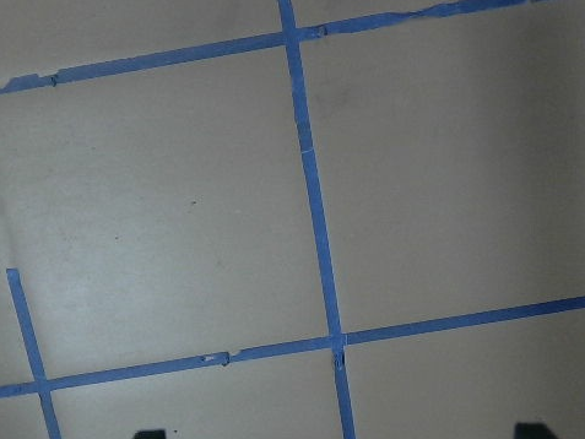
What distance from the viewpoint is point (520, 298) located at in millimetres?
455

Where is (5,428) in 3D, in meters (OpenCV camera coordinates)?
(-0.241, 0.176, 0.475)

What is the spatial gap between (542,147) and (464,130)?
0.062 m

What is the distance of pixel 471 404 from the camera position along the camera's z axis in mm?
470

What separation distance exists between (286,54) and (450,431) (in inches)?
13.13

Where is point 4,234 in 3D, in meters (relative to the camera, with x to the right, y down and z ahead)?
(-0.226, 0.012, 0.448)

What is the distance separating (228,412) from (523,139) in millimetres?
321

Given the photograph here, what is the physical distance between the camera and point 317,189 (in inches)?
17.38

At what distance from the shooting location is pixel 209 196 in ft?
1.452

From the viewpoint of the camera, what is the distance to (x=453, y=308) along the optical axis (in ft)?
1.499

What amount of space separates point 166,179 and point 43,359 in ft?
0.598

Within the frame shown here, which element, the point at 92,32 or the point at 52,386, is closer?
the point at 92,32

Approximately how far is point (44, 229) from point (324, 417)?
0.272 m

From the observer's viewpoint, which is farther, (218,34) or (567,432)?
(567,432)

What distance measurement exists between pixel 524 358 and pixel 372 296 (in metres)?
0.137

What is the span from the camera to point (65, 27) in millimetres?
422

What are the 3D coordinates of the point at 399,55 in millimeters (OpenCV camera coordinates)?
(79, -121, 425)

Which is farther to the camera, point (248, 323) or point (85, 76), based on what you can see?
point (248, 323)

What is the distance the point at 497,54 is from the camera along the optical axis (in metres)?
0.424

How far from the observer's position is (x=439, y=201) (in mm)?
442

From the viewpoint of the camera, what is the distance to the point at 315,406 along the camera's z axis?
0.471 metres
